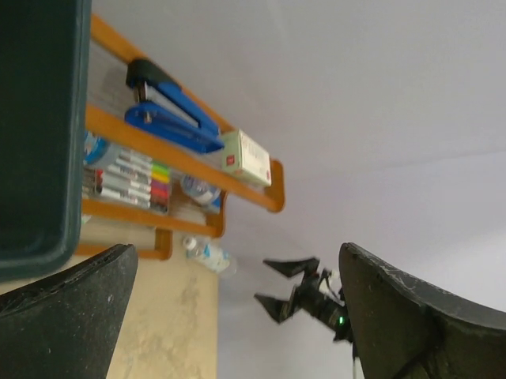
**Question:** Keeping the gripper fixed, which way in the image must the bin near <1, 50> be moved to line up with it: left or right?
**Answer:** right

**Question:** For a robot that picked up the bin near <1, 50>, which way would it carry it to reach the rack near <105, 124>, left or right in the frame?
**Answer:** right

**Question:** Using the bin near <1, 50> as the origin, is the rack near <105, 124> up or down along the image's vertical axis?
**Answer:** down

